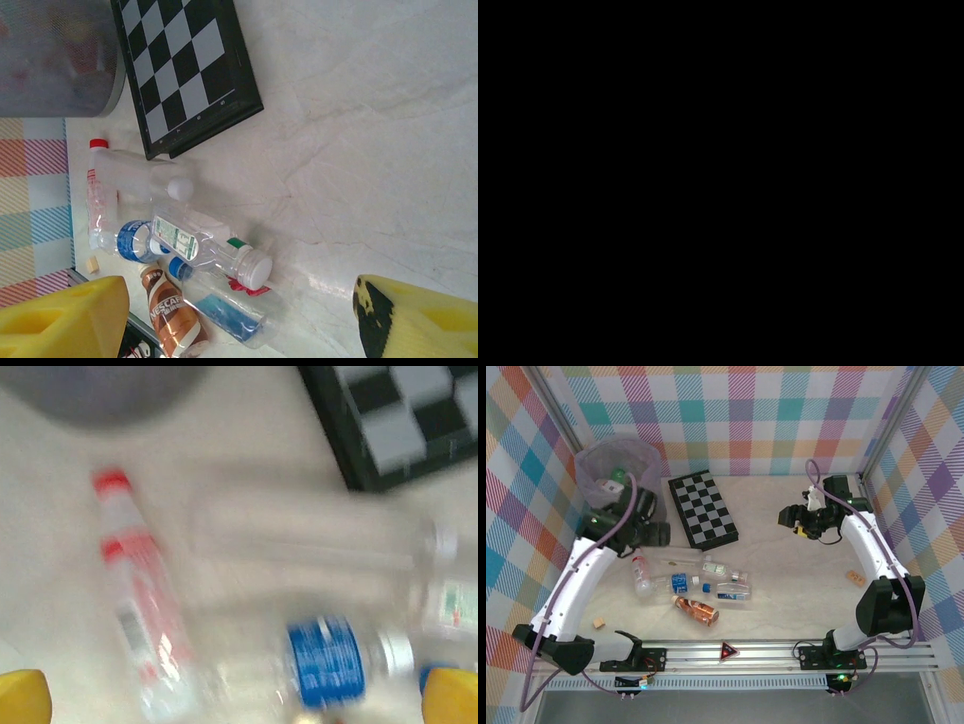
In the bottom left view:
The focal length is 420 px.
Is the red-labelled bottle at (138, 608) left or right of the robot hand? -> Left.
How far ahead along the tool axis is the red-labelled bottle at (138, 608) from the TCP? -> 19.1 centimetres.
